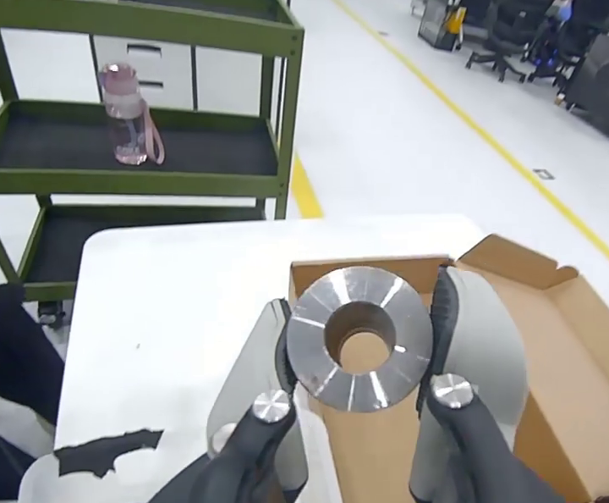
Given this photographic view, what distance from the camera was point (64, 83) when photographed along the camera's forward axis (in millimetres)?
2371

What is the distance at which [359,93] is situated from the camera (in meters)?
2.81

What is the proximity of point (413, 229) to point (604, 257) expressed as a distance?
1.60 m

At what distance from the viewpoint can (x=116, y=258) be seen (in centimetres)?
56.3

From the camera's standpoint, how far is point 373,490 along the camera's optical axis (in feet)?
1.13

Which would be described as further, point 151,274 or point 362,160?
point 362,160

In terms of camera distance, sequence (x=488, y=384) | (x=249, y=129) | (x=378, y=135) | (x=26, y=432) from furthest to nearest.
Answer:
(x=378, y=135)
(x=249, y=129)
(x=26, y=432)
(x=488, y=384)

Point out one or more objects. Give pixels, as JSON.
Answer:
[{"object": "shiny metal ring", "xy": [360, 338]}]

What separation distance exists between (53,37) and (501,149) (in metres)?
2.85

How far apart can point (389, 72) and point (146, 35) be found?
2811 millimetres

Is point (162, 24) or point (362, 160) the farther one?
point (362, 160)

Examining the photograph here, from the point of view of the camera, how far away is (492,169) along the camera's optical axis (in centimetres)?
221.4

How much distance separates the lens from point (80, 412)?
0.40 metres

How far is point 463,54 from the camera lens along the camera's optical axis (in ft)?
13.43

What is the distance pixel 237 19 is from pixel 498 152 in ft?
6.87

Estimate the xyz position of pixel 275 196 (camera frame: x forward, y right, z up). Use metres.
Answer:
(1.027, -0.073, 0.129)

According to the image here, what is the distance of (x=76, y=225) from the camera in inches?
51.69

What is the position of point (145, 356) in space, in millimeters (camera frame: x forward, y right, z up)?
(454, -171, -113)
